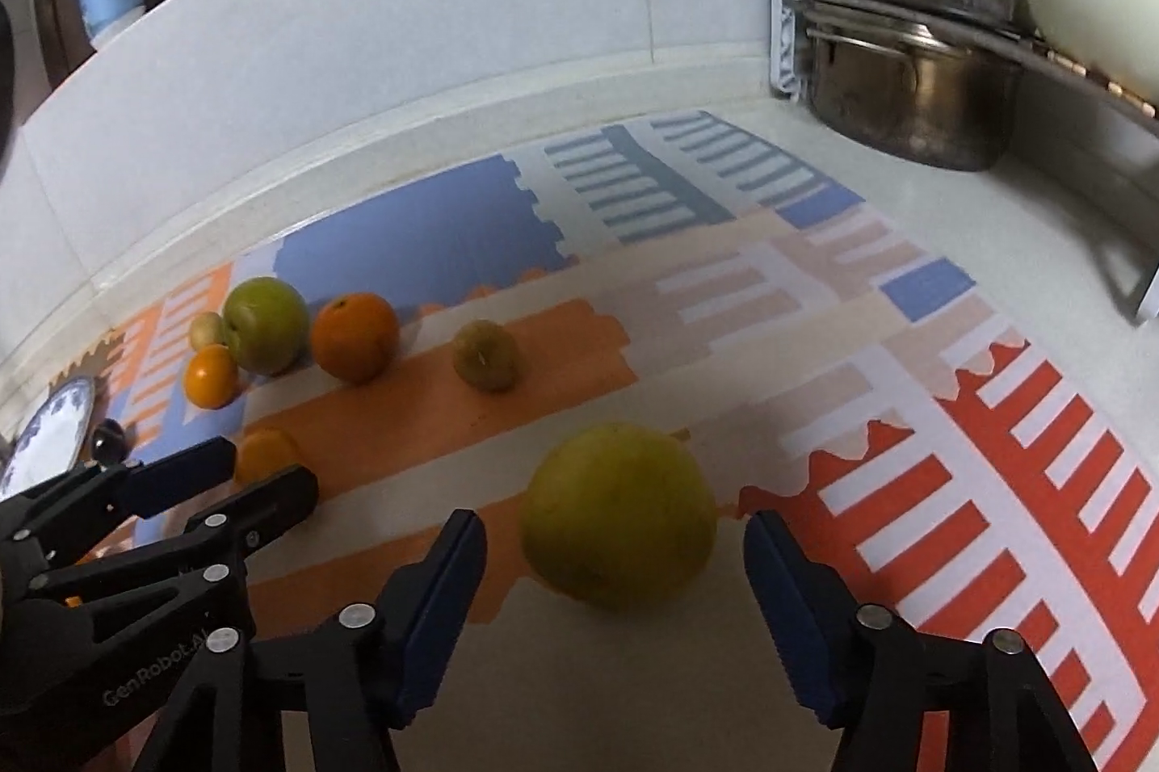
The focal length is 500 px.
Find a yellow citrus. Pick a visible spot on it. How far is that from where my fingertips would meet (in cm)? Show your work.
Where the fingertips would meet: at (618, 520), depth ≈ 12.9 cm
Yellow citrus: at (617, 512), depth ≈ 10.5 cm
Forward = object depth − fingertip depth = 10.5 − 12.9 = -2.4 cm
Right of the fingertips ≈ 0.0 cm
Down from the fingertips ≈ -0.9 cm
Distance = √(forward² + right² + down²) = √((-2.4)² + 0.0² + (-0.9)²) = 2.6 cm
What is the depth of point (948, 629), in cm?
10.9
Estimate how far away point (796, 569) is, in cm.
8.7
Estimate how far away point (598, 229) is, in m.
0.26
